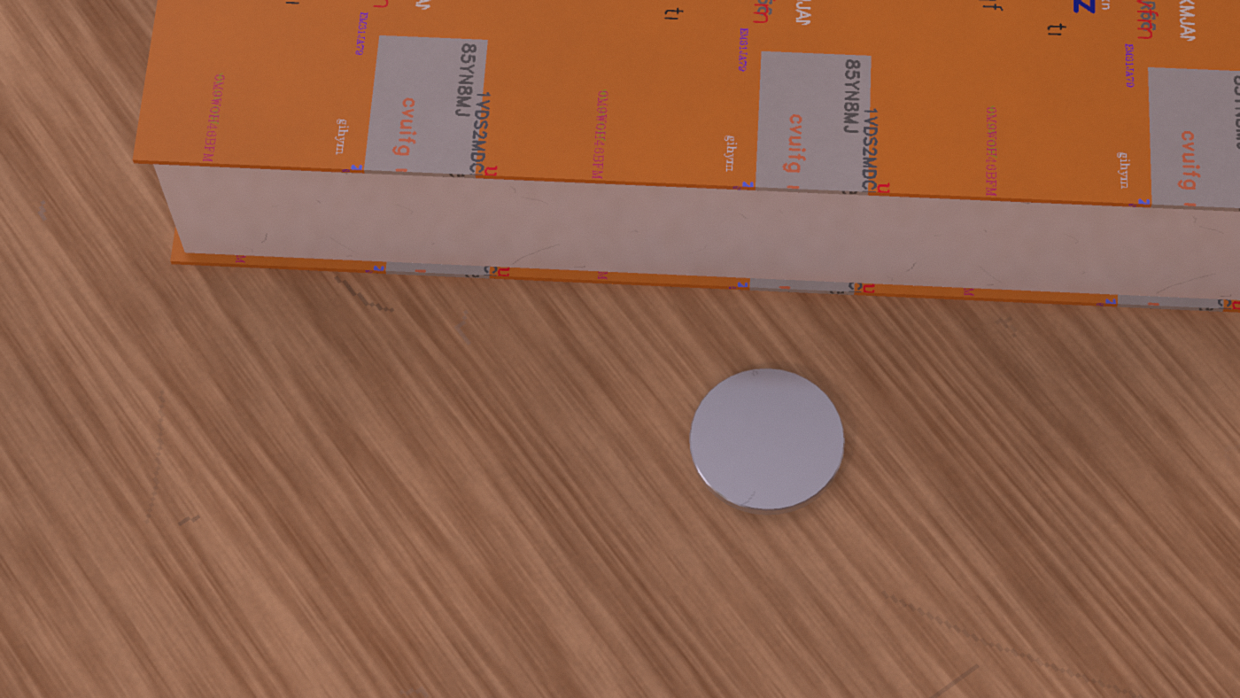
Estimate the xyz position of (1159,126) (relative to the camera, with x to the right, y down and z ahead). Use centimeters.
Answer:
(7.4, -3.0, 36.5)

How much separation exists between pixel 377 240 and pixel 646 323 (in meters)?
0.041

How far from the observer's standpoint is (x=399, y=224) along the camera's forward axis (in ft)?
1.250

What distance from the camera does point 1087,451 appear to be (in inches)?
14.89

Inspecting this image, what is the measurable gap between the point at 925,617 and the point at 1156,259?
61 mm

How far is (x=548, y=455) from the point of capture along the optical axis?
0.379 meters

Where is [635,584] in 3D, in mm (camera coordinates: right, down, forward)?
(2, 33, 371)

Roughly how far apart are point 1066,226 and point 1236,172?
0.024 meters

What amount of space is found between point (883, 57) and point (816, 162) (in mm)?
19

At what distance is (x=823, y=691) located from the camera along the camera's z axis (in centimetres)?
36.4

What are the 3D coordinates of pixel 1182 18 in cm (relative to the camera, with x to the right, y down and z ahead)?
(7.8, -4.6, 37.2)

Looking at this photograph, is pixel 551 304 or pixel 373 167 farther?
pixel 551 304

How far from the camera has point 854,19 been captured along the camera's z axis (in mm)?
373

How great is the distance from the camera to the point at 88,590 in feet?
1.221

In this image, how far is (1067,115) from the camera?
1.199 ft

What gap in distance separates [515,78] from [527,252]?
29mm

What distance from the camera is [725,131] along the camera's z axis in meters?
0.365

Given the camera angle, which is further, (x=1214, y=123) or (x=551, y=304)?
(x=551, y=304)

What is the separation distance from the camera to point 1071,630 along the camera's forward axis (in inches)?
14.45

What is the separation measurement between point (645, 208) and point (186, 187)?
0.065 meters
